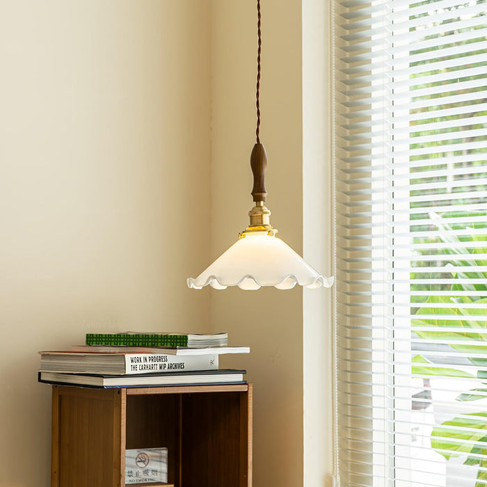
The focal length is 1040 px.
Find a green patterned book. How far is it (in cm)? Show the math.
Pixel: (157, 339)
Endpoints: (86, 338), (227, 339)
Size in the image = √((227 - 86)² + (339 - 338)²) = 141 px
Physical size ≈ 26.4 cm
Depth = focal length × physical size / size in the image = 1040 × 26.4 / 141 = 194.7 cm
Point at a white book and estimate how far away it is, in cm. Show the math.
Pixel: (145, 378)
Endpoints: (40, 380), (243, 377)
Size in the image = √((243 - 40)² + (380 - 377)²) = 203 px
Physical size ≈ 37.1 cm
Depth = focal length × physical size / size in the image = 1040 × 37.1 / 203 = 190.1 cm
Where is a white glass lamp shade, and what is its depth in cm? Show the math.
Pixel: (259, 266)
Endpoints: (188, 279), (332, 277)
Size in the image = √((332 - 188)² + (279 - 277)²) = 144 px
Physical size ≈ 24.8 cm
Depth = focal length × physical size / size in the image = 1040 × 24.8 / 144 = 179.1 cm
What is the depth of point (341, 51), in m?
2.230
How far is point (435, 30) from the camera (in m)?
2.061
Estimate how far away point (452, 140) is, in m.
2.096
